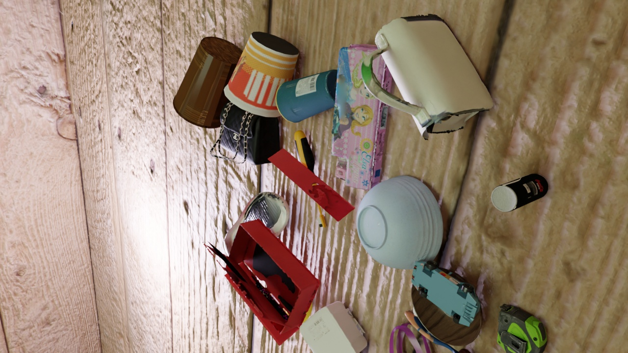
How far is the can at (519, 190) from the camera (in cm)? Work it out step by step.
Edges: (492, 203), (546, 181)
Real size ≈ 7.0 cm
Size in pixels = √((546 - 492)² + (203 - 181)²) = 58 px
Focal length ≈ 450 px
Depth = focal length · real size / size in pixels = 450 · 7.0 / 58 = 54.3 cm
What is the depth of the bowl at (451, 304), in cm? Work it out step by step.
Edges: (447, 269), (448, 345)
Real size ≈ 11.3 cm
Size in pixels = √((448 - 447)² + (345 - 269)²) = 76 px
Depth = focal length · real size / size in pixels = 450 · 11.3 / 76 = 66.9 cm
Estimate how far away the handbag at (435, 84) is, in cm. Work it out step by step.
Edges: (386, 24), (455, 131)
Real size ≈ 16.0 cm
Size in pixels = √((455 - 386)² + (131 - 24)²) = 127 px
Depth = focal length · real size / size in pixels = 450 · 16.0 / 127 = 56.7 cm
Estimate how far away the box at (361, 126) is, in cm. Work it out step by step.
Edges: (367, 44), (354, 187)
Real size ≈ 23.2 cm
Size in pixels = √((367 - 354)² + (187 - 44)²) = 144 px
Depth = focal length · real size / size in pixels = 450 · 23.2 / 144 = 72.5 cm
